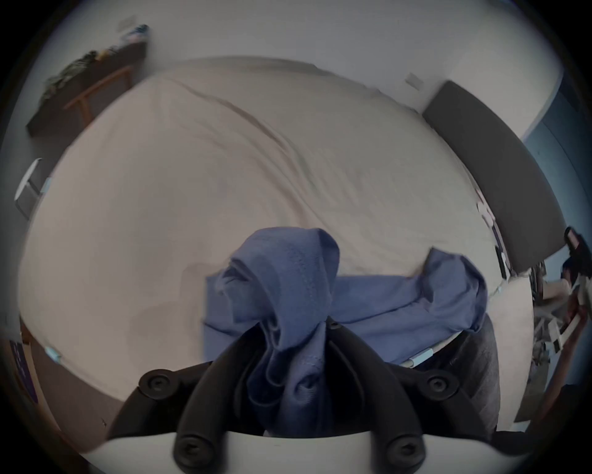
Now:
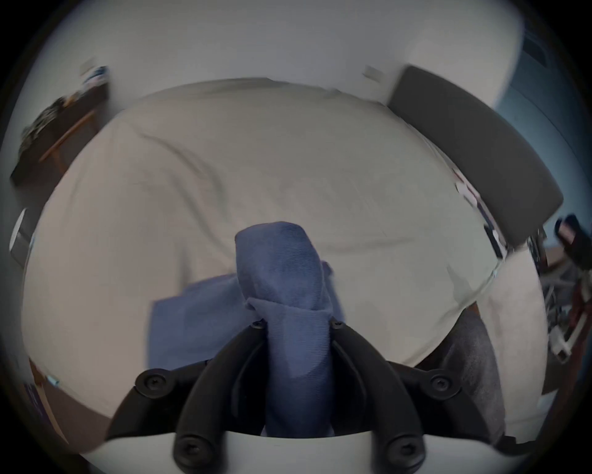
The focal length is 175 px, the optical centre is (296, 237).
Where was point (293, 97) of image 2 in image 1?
[341, 89]
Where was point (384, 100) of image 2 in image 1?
[420, 109]
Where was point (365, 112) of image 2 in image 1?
[404, 117]
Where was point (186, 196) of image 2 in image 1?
[259, 159]
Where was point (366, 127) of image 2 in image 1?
[407, 133]
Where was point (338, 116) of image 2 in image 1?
[384, 117]
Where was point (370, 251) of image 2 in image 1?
[418, 246]
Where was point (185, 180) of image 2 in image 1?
[255, 144]
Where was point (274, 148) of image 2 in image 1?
[337, 135]
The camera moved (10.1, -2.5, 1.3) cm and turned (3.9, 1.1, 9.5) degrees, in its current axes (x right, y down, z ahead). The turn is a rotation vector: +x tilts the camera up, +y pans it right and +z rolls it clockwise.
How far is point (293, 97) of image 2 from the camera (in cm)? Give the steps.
Match in image 1: (341, 89)
Lens distortion: too large to triangulate
Depth ≈ 65.0 cm
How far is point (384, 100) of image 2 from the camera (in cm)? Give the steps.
Match in image 1: (420, 109)
Lens distortion: too large to triangulate
Depth ≈ 111.9 cm
